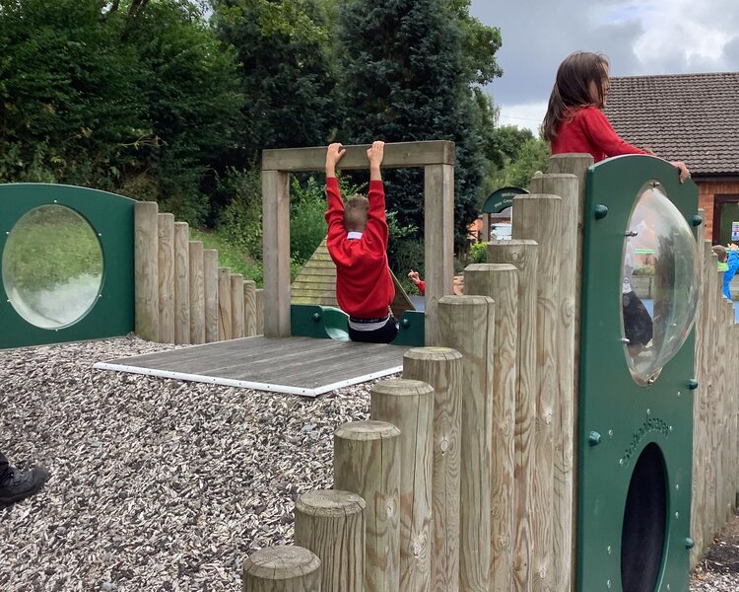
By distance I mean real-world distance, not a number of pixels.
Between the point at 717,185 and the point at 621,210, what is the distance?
19.2 metres

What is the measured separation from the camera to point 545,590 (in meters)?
2.76

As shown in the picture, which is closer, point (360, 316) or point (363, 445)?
point (363, 445)

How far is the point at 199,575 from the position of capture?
117 inches

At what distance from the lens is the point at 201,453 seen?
11.9ft

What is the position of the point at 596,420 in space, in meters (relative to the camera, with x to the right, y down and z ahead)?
(0.81, 0.45, 2.98)

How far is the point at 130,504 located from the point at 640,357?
7.03ft

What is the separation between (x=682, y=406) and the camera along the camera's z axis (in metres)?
3.86

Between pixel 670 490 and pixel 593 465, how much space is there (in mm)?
1088

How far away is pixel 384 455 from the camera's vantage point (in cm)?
184

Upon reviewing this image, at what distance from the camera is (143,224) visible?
661 cm

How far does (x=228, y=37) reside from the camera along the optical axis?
71.3 feet

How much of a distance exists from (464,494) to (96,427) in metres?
2.33

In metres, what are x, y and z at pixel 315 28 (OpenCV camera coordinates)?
(-1.35, -6.75, 20.97)

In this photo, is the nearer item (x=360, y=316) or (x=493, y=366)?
(x=493, y=366)

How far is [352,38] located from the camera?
2112cm

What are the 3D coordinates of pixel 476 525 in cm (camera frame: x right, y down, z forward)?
(30, 65, 234)

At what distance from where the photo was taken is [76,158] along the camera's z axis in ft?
44.2

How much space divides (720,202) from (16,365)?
62.4ft

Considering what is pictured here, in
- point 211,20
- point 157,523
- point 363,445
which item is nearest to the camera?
point 363,445

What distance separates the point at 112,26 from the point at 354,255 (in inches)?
448

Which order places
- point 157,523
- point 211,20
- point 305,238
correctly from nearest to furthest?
point 157,523 < point 305,238 < point 211,20

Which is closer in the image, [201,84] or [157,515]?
[157,515]
